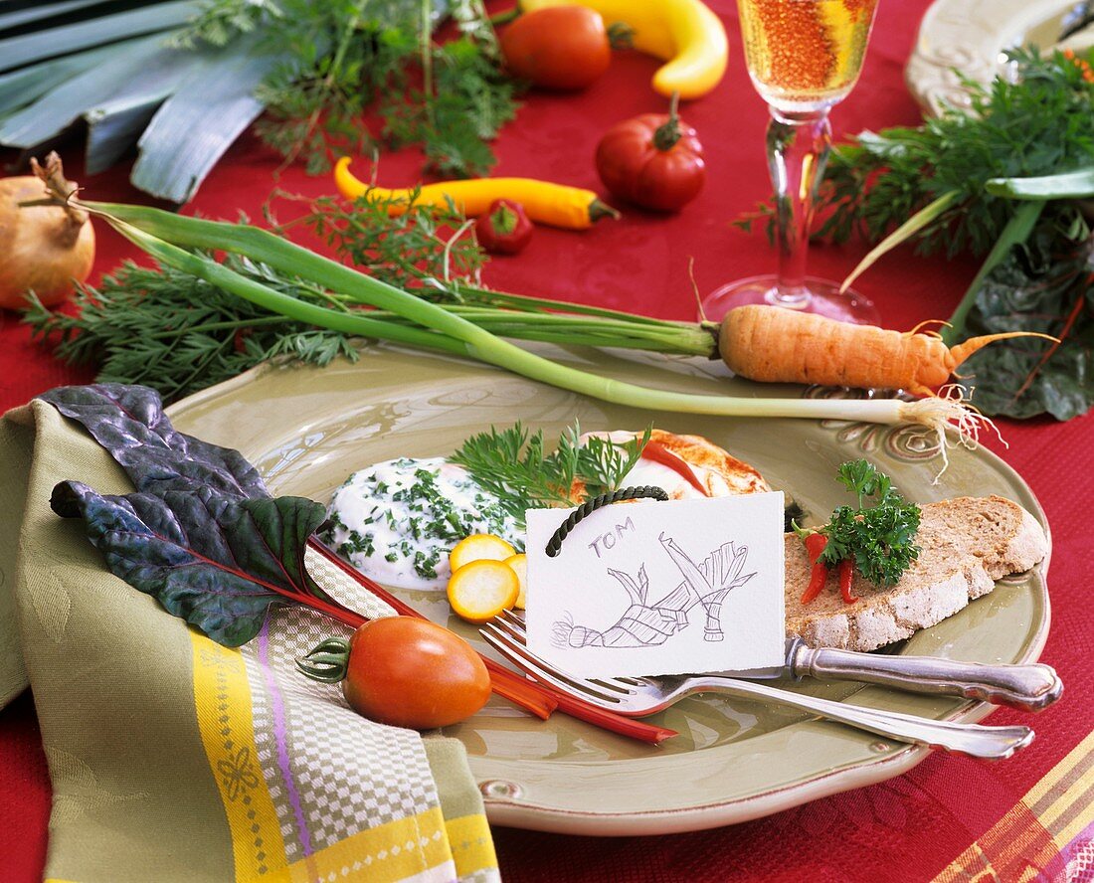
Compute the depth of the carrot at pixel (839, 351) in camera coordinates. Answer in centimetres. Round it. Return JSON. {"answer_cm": 66}
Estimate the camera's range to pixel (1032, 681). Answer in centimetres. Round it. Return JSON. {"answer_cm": 50}
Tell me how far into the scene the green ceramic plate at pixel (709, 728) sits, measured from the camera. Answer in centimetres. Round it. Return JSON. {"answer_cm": 55}
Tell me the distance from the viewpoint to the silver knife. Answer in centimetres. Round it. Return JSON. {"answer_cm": 52}
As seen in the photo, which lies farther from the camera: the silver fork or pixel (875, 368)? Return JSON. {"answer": "pixel (875, 368)"}
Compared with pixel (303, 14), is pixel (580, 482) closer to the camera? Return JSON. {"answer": true}
